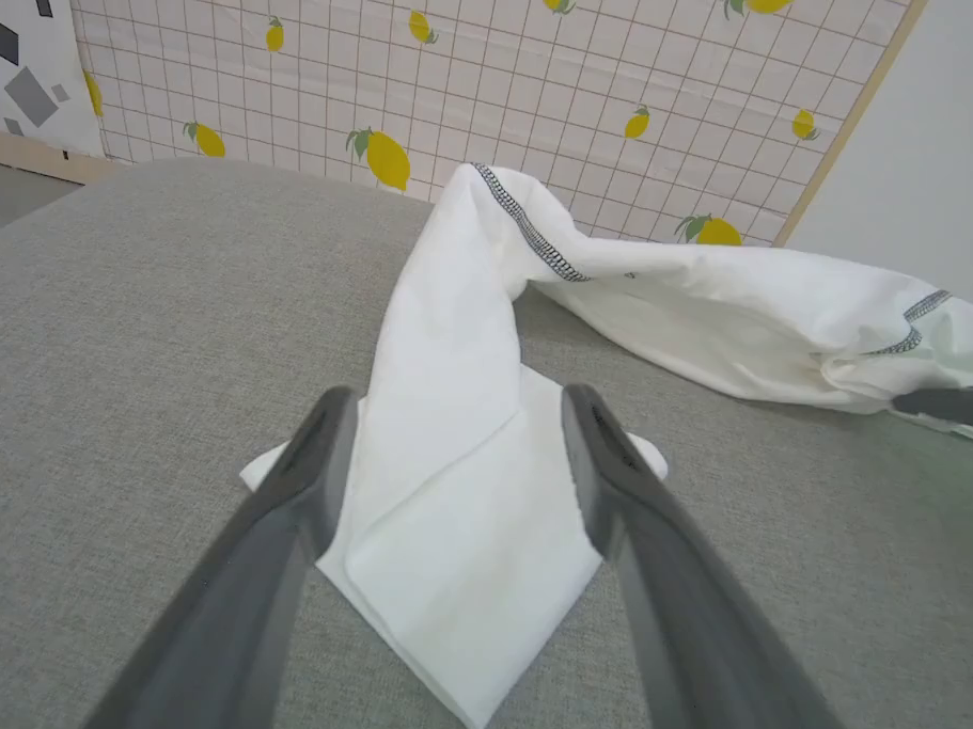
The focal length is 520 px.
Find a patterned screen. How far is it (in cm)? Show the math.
Position in the image: (419, 95)
Edge pixels: (101, 122), (854, 122)
Size in pixels = 854 - 101 = 753 px
Actual size ≈ 129.3 cm
Depth = focal length * actual size / size in pixels = 520 * 129.3 / 753 = 89.3 cm
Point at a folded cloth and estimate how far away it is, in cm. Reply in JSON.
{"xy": [460, 524], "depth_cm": 20.5}
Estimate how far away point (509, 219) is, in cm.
28.2
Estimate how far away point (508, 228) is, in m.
0.284
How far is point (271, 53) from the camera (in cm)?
85.7
